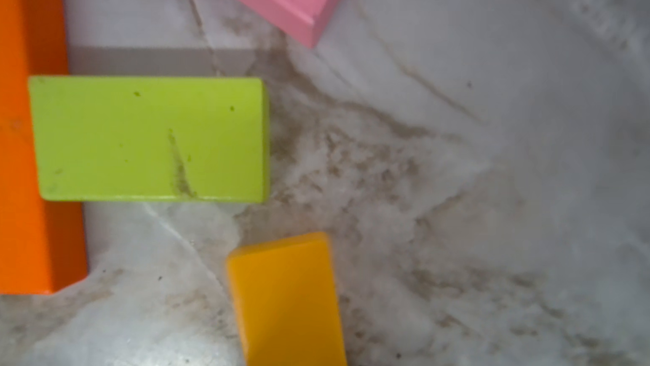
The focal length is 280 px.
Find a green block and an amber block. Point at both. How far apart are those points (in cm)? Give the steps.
Green block: pixel (149, 138), depth ≈ 7.5 cm
Amber block: pixel (288, 312), depth ≈ 7.9 cm
Gap across the image ≈ 5.7 cm
Depth gap = 7.9 - 7.5 = 0.4 cm
Straight-line distance = √(gap across the image² + depth gap²) = √(5.7² + 0.4²) = 5.7 cm
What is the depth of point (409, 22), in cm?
8.4
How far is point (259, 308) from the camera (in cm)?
7.9
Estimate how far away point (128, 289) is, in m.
0.094
